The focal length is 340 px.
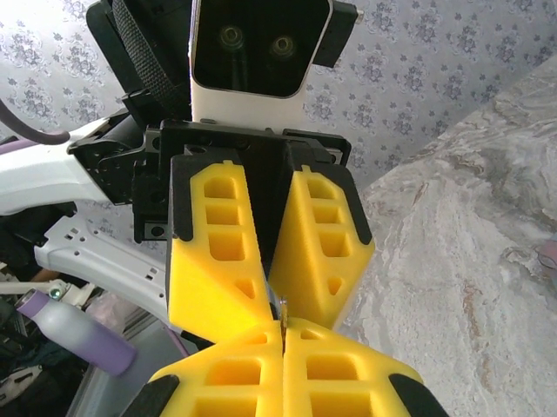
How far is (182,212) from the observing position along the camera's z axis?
0.331 feet

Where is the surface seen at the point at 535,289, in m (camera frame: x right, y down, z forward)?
(0.255, 0.081, 0.335)

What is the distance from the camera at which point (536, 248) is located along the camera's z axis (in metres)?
0.36

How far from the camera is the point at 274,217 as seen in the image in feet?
0.48

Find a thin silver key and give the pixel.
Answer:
(283, 313)

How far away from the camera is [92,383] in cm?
73.9

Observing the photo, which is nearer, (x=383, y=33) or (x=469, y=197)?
(x=469, y=197)

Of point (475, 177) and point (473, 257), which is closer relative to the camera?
point (473, 257)

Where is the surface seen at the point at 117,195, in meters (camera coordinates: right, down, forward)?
(-0.114, -0.009, 0.238)

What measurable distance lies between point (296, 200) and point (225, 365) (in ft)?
0.21

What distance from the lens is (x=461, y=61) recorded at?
643mm

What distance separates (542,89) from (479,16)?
180 millimetres

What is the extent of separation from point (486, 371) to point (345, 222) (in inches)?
11.65

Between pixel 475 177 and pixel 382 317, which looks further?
pixel 475 177

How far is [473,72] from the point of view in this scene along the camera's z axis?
2.150 ft

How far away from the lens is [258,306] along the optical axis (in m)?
0.09

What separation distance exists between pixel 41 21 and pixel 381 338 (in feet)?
2.29

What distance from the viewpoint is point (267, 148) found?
0.14 meters
